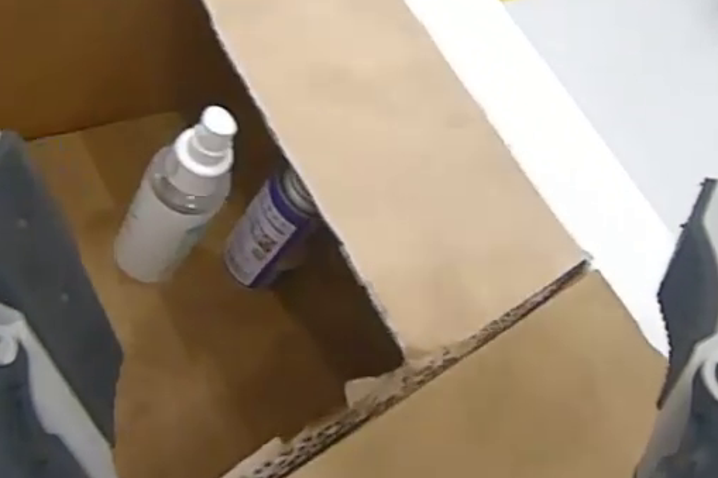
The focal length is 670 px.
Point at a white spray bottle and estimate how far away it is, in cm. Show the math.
Pixel: (169, 198)
Edges: (146, 172), (214, 217)
Apparent size = sqrt((214 - 146)^2 + (217 - 172)^2) = 82 px
Real size ≈ 3.8 cm
Depth = focal length * real size / apparent size = 670 * 3.8 / 82 = 31.0 cm
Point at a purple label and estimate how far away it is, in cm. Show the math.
Pixel: (264, 239)
Edges: (244, 212), (302, 250)
Apparent size = sqrt((302 - 244)^2 + (250 - 212)^2) = 69 px
Real size ≈ 3.8 cm
Depth = focal length * real size / apparent size = 670 * 3.8 / 69 = 36.9 cm
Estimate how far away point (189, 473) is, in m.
0.334
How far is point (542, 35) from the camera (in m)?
2.008
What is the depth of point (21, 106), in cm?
35.9
